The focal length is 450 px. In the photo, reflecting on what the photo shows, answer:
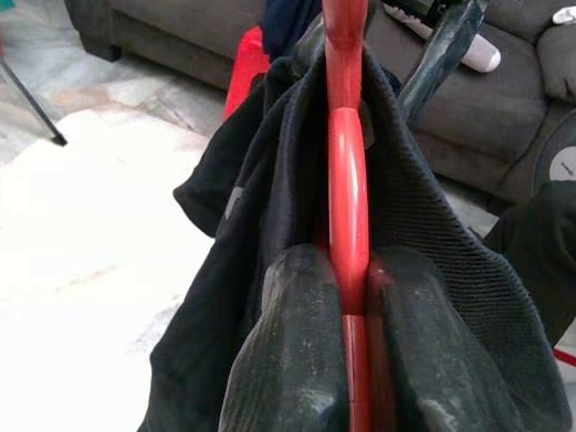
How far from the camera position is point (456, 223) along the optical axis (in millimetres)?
102

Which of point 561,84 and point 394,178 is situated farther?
point 561,84

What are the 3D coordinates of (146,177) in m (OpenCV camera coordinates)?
(-0.358, -0.098, 1.160)

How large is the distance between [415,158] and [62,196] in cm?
110.4

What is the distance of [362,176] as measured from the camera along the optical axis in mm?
96

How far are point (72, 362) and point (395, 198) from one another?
850mm

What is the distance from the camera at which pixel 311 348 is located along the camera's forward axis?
0.195ft

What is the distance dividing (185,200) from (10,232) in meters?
0.836

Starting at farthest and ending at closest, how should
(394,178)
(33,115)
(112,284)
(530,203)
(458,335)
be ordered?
1. (33,115)
2. (112,284)
3. (530,203)
4. (394,178)
5. (458,335)

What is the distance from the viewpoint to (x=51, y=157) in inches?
44.74

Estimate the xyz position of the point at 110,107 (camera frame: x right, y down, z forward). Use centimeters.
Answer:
(-51.4, -31.4, 133.2)

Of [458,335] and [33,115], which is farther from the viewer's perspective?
[33,115]

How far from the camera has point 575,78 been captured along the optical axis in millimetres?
1070

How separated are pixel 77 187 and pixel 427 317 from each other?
1.151m

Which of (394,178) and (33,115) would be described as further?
(33,115)

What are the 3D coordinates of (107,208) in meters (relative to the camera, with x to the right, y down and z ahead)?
(-0.418, -0.018, 1.062)

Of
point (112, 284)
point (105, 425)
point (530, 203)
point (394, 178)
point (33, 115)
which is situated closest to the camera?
point (394, 178)

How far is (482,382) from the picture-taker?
0.185 feet

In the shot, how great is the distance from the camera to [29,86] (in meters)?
1.322

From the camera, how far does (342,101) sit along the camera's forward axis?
0.334ft

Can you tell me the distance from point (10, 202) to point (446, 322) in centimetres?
114.3

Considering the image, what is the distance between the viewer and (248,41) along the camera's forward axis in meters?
1.044

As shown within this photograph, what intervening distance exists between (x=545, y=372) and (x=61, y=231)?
104.1 centimetres
